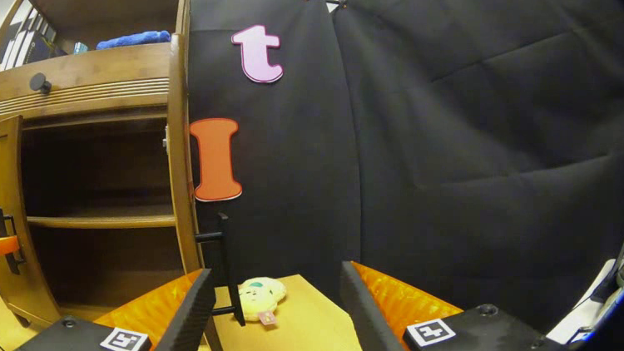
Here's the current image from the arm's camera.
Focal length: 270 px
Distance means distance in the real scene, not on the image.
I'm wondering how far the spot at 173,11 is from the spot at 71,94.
~0.653 m.
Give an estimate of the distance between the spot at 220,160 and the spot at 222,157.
~0.012 m.
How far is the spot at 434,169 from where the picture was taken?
~0.842 m.
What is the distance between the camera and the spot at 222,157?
~0.951 m.
